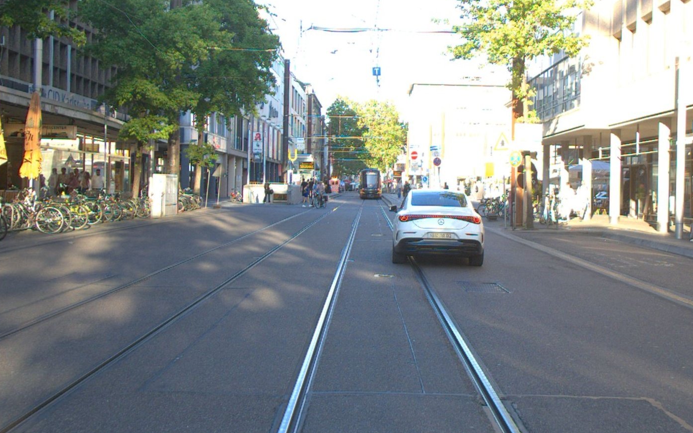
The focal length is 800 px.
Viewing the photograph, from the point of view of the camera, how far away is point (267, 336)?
27.3 ft

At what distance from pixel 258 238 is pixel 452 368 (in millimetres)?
16517

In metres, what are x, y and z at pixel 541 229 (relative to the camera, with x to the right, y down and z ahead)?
(7.48, 0.48, 30.42)

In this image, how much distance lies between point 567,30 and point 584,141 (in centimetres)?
835

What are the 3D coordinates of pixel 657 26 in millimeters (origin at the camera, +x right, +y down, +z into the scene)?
(10778, -6282, 26994)

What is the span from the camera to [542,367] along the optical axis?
6.96 meters

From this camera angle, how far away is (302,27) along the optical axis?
113ft

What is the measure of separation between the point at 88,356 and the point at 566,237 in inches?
803

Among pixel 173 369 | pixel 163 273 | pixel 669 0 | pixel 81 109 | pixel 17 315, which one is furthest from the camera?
pixel 81 109

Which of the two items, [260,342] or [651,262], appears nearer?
[260,342]

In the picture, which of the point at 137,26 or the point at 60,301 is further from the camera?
the point at 137,26

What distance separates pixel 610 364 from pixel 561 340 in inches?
42.2

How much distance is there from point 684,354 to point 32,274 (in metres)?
9.99

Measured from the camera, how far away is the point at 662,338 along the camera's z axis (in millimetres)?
8498

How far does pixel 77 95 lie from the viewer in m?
36.1

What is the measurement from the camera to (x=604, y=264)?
17.1m

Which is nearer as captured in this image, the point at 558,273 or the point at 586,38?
the point at 558,273

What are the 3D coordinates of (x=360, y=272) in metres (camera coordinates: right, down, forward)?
(0.25, 0.95, 14.44)

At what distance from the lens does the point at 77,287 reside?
11813 millimetres

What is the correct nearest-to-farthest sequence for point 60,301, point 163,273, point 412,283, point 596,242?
point 60,301 < point 412,283 < point 163,273 < point 596,242

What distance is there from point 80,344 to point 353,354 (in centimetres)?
267

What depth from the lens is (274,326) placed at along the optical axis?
8770 millimetres

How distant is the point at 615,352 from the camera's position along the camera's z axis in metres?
7.65
